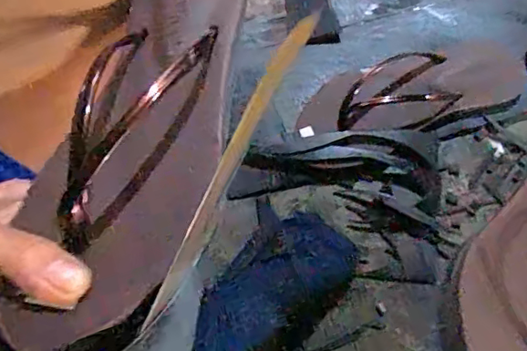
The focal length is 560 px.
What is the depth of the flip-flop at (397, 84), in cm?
56.3
